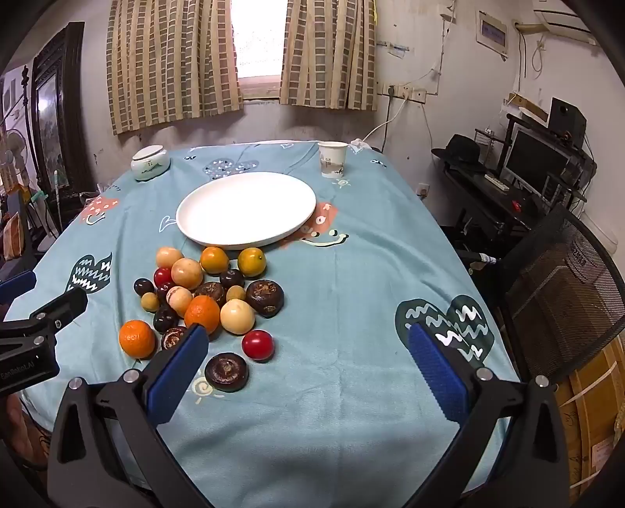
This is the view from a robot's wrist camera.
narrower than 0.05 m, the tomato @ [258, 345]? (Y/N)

Y

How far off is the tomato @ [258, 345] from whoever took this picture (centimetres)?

22 cm

